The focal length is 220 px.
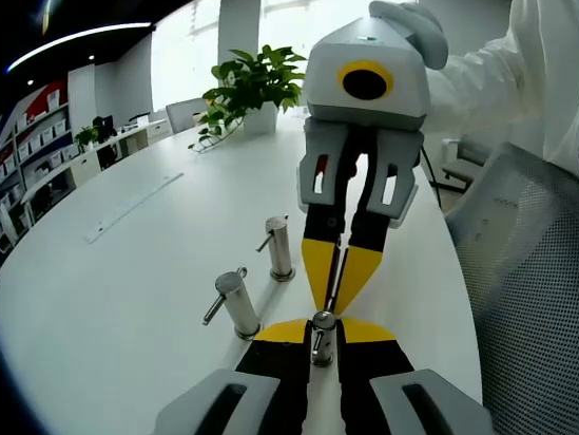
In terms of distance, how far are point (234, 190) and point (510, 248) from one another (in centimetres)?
44.8

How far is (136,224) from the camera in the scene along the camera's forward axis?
12.98 inches

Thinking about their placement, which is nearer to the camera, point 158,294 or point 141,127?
point 158,294

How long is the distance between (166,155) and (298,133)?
501mm

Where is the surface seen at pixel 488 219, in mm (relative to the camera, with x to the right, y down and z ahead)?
(268, 1, 214)

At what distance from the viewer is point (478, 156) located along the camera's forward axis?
138.6cm

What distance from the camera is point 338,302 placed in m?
0.126

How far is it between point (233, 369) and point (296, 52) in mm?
2678

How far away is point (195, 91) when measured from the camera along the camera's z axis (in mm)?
2748

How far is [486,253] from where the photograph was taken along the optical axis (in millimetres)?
207

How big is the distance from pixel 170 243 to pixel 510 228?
1.497 ft

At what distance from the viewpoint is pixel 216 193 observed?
400mm

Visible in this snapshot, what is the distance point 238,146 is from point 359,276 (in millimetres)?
656

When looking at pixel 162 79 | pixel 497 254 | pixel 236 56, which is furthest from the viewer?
pixel 162 79

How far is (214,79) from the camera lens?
8.384 ft

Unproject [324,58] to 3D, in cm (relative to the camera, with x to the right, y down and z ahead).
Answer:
(1.4, -7.8, 8.8)

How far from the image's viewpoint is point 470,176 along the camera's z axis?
3.846 ft

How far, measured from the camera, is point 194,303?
0.654ft

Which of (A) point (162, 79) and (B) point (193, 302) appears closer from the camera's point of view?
(B) point (193, 302)

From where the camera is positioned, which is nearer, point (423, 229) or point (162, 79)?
point (423, 229)

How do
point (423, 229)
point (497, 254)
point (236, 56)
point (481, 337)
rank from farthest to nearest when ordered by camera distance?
point (236, 56) → point (423, 229) → point (497, 254) → point (481, 337)

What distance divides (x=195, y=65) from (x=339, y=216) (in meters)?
3.583

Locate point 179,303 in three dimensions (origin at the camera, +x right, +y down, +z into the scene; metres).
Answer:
(-0.116, 0.086, 0.199)
